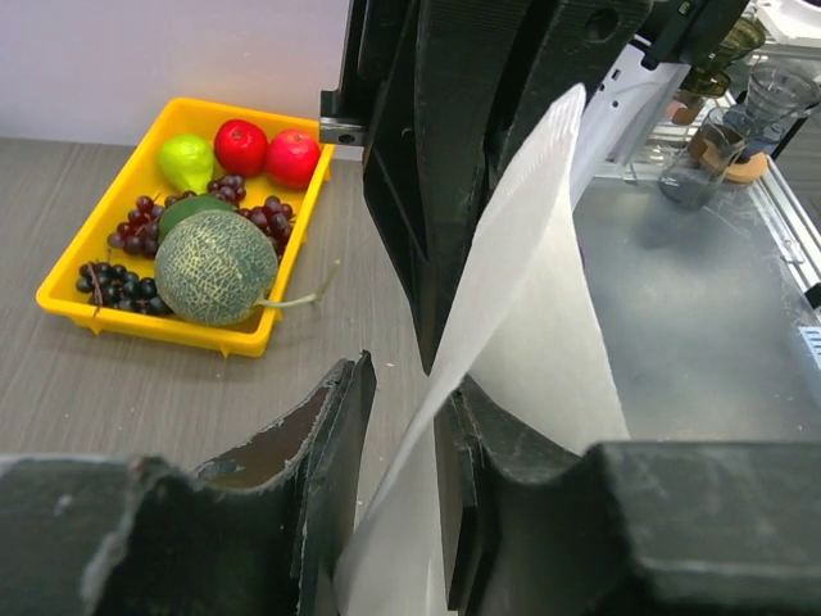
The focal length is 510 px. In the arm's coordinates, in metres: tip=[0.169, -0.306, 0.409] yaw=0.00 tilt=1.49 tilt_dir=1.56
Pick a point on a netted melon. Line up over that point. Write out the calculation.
Netted melon: at (214, 263)
Going straight down, the gripper lands at: (374, 570)
Gap right in the image ≈ -0.160 m
Gap up in the image ≈ 0.237 m
Image right, in the arm's axes = (cos(yaw), sin(yaw)) = (cos(0.00), sin(0.00)) = (1.000, 0.000)
Image up, in the arm's axes = (-sin(yaw), cos(yaw)) = (0.000, 1.000)
Move = gap right × image right + gap up × image up = -0.160 × (1.000, 0.000) + 0.237 × (0.000, 1.000) = (-0.160, 0.237) m
New position = tip + move = (0.169, -0.306) + (-0.160, 0.237) = (0.009, -0.069) m
Distance to move = √((-0.160)² + 0.237²) = 0.286 m
Lined up to begin with (within 0.02 m)? 0.286 ≥ 0.02, so no
